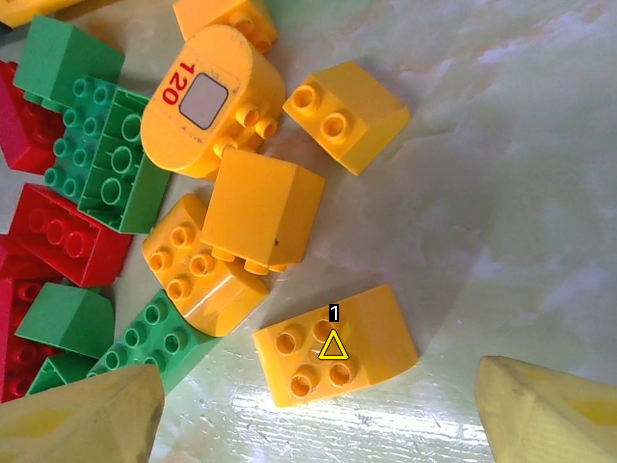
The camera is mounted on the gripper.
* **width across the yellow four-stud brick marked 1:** 3 centimetres
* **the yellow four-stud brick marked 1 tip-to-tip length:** 6 centimetres
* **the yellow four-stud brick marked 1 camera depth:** 14 centimetres
